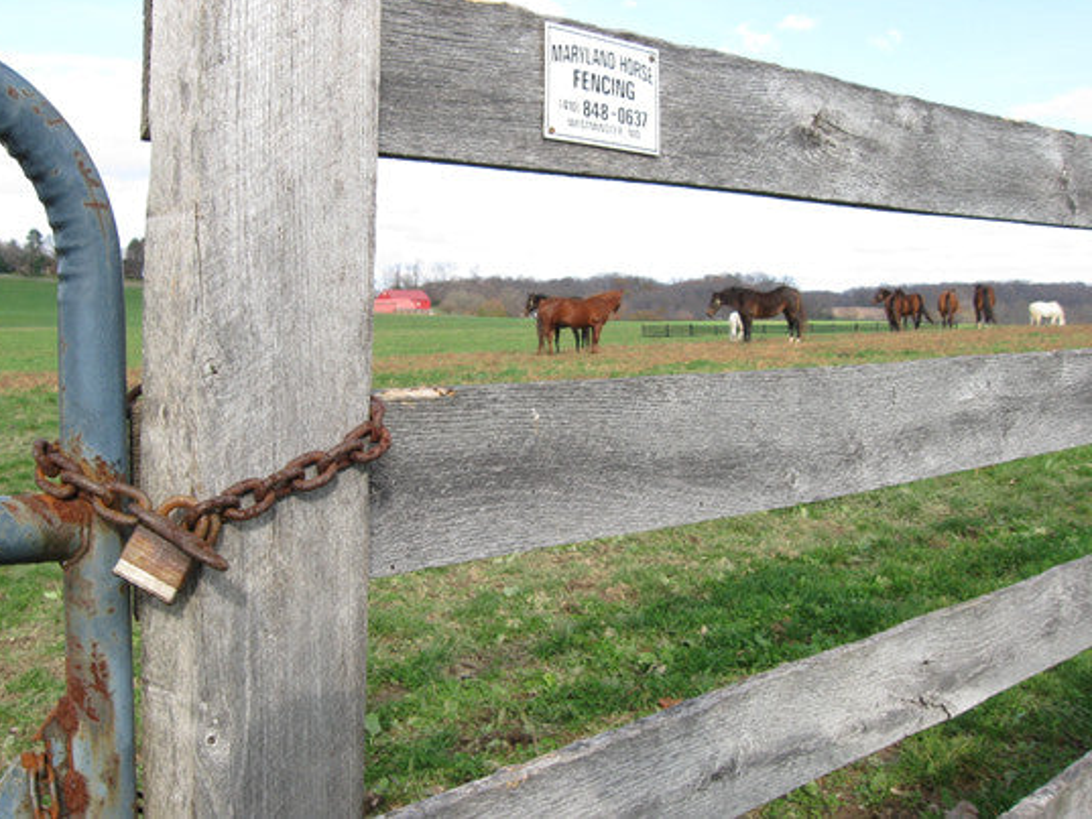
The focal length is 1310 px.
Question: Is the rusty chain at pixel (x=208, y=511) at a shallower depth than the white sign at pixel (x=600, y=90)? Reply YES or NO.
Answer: YES

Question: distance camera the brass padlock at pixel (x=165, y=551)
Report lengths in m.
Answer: Somewhere near 0.824 meters.

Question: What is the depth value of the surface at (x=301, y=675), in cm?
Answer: 87.9 centimeters or so.

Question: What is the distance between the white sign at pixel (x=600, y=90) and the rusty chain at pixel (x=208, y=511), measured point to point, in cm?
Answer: Around 45.9 centimeters.

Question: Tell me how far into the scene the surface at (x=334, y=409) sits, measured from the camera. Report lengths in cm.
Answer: Approximately 88.0 centimeters.

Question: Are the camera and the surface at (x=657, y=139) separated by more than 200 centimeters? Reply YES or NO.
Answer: NO

